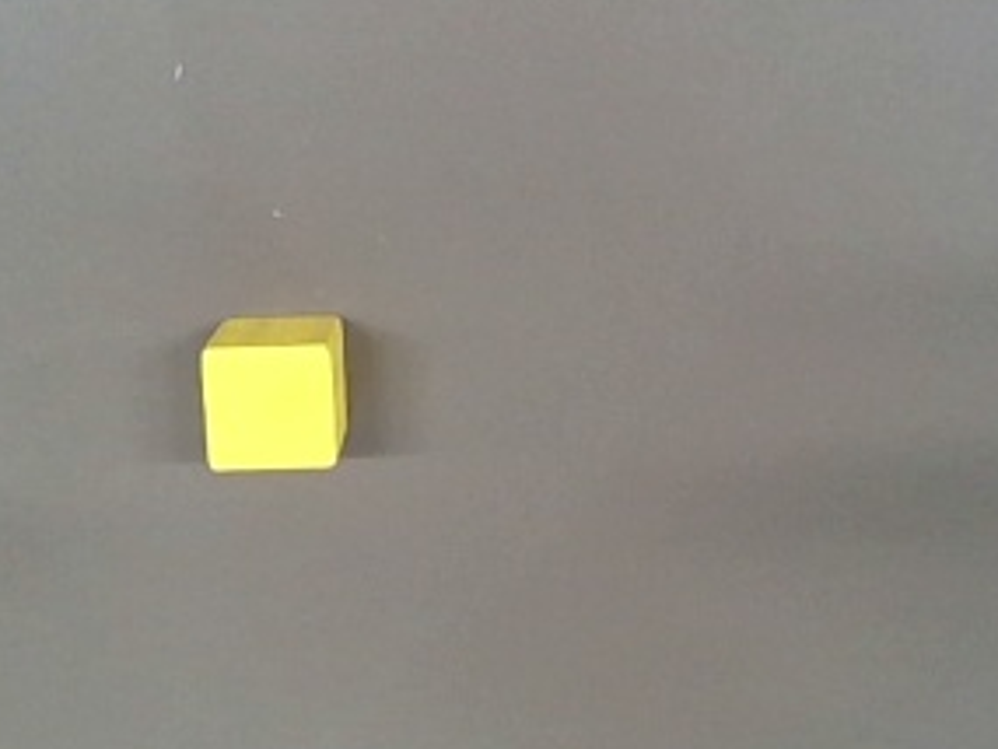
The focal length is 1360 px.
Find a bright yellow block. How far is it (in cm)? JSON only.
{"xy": [271, 365], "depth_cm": 50.7}
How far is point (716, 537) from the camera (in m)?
0.577
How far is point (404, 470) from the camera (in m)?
0.571
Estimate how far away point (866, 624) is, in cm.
58.5
